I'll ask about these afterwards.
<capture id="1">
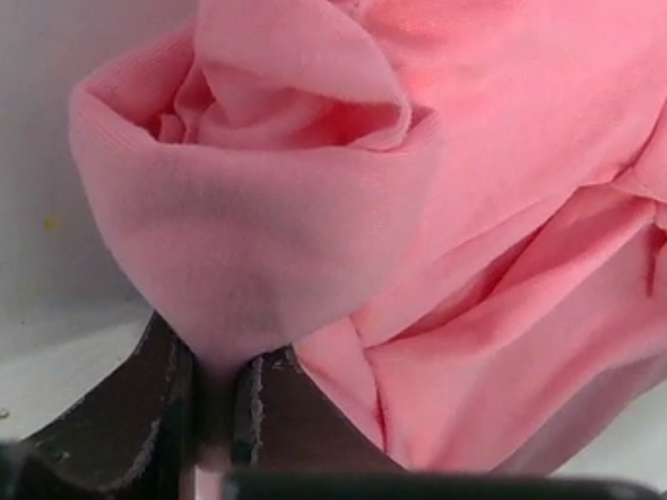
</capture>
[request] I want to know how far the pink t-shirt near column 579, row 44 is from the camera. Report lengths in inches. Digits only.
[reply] 6.3
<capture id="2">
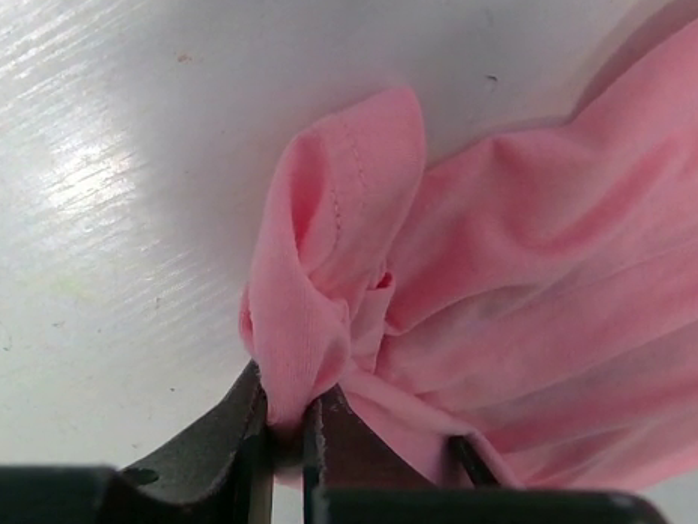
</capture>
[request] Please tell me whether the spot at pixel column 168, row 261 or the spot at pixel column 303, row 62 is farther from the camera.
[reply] spot at pixel column 168, row 261
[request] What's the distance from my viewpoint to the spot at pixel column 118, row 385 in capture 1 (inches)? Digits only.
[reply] 3.8
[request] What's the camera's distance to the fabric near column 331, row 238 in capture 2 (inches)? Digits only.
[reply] 5.1
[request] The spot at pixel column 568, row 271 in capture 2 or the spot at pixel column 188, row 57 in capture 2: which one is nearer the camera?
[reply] spot at pixel column 188, row 57 in capture 2
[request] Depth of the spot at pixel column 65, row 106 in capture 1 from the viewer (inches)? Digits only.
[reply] 4.6
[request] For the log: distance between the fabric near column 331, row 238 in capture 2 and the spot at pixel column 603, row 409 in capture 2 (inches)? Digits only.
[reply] 5.1
